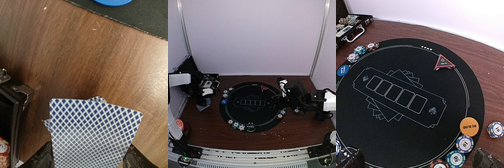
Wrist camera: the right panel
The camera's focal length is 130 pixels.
Operator: Along the gripper's axis, how far is the red triangle marker @ <442, 62> ahead of the jaws?
Robot: 12.6 inches
Operator: Does the end effector have to travel left to line up with the red triangle marker @ <442, 62>?
Robot: No
